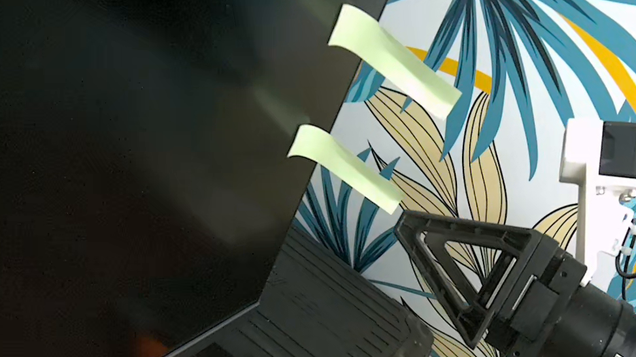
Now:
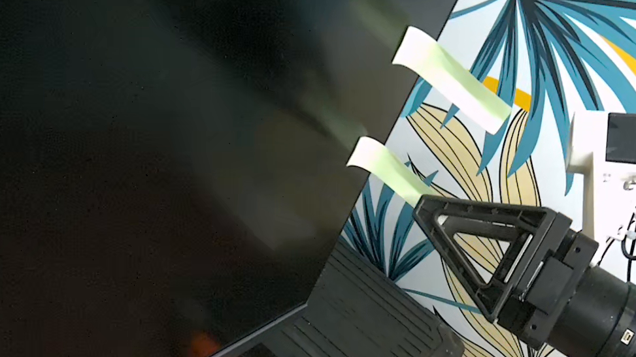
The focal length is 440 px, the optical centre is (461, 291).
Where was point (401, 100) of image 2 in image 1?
[344, 84]
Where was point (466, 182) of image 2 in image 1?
[430, 170]
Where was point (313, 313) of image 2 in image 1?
[272, 310]
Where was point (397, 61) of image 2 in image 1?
[333, 41]
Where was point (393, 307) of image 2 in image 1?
[358, 299]
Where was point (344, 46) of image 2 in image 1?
[267, 25]
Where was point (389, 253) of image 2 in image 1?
[353, 245]
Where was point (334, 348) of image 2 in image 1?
[295, 345]
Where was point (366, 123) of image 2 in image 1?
[308, 109]
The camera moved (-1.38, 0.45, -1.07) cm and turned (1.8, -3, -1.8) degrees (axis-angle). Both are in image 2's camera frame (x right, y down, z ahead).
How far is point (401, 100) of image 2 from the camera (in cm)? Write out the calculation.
Match in image 1: (344, 84)
Lens distortion: small, but non-square pixels can throw off triangulation
Depth ≈ 26.9 cm
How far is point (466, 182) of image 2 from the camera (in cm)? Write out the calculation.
Match in image 1: (430, 170)
Lens distortion: small, but non-square pixels can throw off triangulation
Depth ≈ 56.7 cm
